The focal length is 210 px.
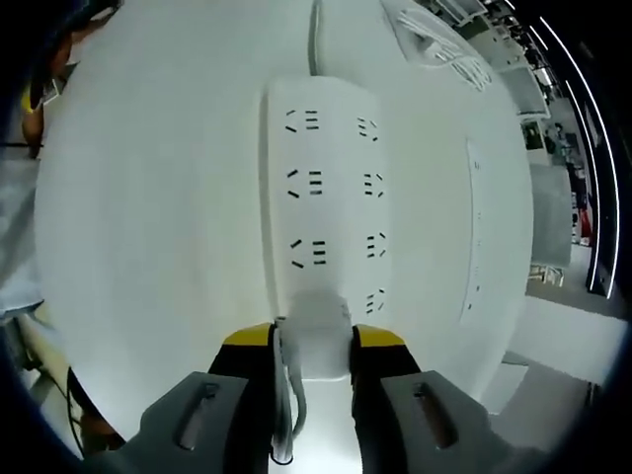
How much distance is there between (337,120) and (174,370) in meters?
0.258

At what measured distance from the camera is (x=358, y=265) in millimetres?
141

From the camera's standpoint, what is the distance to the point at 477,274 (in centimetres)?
26.4

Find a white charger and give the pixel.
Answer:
[318,321]

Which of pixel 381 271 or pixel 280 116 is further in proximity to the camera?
pixel 381 271

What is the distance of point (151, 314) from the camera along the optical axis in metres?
0.127

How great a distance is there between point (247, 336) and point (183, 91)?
0.636 feet

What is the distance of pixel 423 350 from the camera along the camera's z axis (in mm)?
234

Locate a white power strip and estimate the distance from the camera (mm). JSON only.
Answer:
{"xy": [321, 179], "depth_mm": 131}

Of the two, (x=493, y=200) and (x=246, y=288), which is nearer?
(x=246, y=288)

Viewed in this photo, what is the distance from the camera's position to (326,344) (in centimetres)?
9.4

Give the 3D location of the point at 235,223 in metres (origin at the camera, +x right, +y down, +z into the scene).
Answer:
(-0.059, -0.010, 0.149)

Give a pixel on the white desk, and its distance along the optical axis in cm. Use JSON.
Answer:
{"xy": [149, 217], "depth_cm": 12.4}

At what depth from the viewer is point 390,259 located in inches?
7.61

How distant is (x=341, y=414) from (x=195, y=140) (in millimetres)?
343

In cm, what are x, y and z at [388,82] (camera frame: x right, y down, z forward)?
(8.5, -17.7, 18.2)

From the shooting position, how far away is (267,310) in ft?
0.529

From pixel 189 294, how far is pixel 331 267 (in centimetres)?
11.3

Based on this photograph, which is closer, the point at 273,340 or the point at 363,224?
the point at 273,340

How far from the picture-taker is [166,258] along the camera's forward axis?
0.131m
